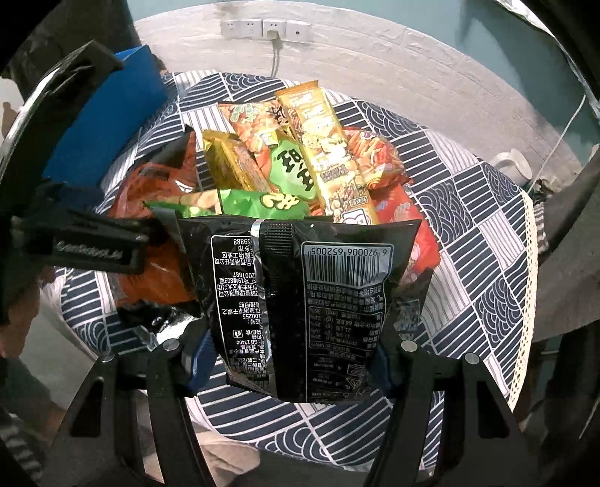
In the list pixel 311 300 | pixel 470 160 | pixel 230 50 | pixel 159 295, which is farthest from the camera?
pixel 230 50

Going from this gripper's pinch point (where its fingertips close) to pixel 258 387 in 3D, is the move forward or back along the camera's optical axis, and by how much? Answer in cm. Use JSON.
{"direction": "back", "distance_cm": 3.4}

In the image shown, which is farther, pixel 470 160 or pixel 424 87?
pixel 424 87

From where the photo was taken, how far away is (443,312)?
0.650 feet

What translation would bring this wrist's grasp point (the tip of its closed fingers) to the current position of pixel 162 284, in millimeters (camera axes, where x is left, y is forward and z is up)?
(91, 15, 7)

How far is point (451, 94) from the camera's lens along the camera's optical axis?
1.642 feet

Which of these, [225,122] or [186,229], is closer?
[186,229]

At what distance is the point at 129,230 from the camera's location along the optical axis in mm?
102

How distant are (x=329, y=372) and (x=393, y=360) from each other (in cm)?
2.9

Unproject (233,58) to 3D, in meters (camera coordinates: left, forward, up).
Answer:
(0.223, 0.679, 0.729)

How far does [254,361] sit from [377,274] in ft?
0.207

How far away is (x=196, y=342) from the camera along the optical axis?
0.079m

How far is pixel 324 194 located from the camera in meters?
0.167

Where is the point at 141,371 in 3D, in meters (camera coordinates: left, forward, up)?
(0.054, 0.062, -0.047)

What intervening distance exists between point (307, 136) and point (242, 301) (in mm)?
143

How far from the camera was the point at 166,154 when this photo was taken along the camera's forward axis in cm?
16.7

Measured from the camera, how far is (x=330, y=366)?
86 millimetres

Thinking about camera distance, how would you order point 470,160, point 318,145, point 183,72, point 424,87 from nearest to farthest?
point 318,145 < point 470,160 < point 183,72 < point 424,87

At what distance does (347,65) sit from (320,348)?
829 millimetres

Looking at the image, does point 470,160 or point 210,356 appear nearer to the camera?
point 210,356

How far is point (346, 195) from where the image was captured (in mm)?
166

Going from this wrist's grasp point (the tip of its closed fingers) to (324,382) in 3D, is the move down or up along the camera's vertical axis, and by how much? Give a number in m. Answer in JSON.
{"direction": "down", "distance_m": 0.026}

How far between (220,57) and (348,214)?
0.956m

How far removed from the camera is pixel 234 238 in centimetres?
7.8

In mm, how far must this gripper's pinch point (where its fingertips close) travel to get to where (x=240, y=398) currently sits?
100

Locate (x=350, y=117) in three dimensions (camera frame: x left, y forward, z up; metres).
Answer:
(-0.077, 0.258, 0.160)

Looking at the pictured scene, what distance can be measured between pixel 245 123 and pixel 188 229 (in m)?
0.160
